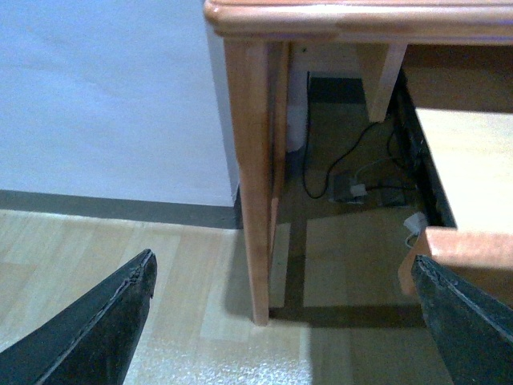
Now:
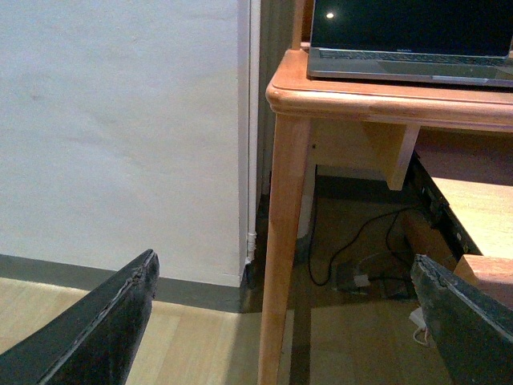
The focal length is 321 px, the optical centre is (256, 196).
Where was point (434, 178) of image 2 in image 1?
[419, 110]
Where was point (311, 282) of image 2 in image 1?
[308, 194]
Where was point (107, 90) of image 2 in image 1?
[45, 0]
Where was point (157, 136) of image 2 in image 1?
[118, 56]
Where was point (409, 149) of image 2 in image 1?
[393, 71]
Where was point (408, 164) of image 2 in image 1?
[392, 89]
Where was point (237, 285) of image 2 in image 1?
[231, 204]
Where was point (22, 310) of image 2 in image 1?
[31, 239]
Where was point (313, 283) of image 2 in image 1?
[308, 196]
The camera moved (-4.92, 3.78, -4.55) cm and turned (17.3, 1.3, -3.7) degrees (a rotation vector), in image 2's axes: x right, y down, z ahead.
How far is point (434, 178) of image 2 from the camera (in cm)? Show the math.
Match in image 1: (419, 110)
Lens distortion: small
Without the rotation = (419, 110) rotated by (-17.3, -1.3, 3.7) degrees = (407, 219)
Shift in y = 219 - 178 = 41 px
Pixels from centre = 219 - 196 = 23 px
Depth = (focal length · move down - pixels from centre · move ahead) / shift = (321 · 3.78 - 23 · (-4.55)) / 41 = (1213.38 - (-104.65)) / 41 = 1318.03 / 41 = 32.1 cm
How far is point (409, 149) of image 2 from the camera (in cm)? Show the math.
Match in image 1: (393, 71)
Lens distortion: small
Without the rotation = (393, 71) rotated by (-17.3, -1.3, 3.7) degrees = (380, 182)
Shift in y = 182 - 149 = 33 px
Pixels from centre = 182 - 196 = -14 px
Depth = (focal length · move down - pixels from centre · move ahead) / shift = (321 · 3.78 - (-14) · (-4.55)) / 33 = (1213.38 - 63.7) / 33 = 1149.68 / 33 = 34.8 cm
